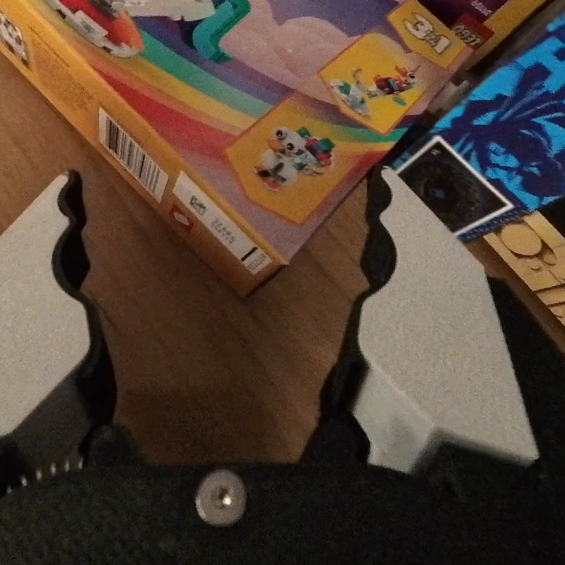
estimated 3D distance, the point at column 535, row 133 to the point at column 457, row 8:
14 centimetres
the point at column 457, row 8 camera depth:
22 centimetres
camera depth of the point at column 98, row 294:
14 centimetres
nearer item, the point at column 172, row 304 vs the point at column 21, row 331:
The point at column 21, row 331
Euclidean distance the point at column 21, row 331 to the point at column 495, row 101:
15 centimetres
